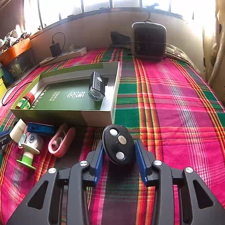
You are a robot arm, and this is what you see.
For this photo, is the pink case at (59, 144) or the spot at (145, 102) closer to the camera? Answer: The pink case at (59, 144)
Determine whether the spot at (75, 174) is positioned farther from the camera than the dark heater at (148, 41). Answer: No
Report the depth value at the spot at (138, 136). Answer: 13.5 cm
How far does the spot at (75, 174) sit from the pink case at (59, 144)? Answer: 7.8 cm
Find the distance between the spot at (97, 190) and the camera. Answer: 9.5 cm
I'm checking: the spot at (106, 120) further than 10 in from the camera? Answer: No
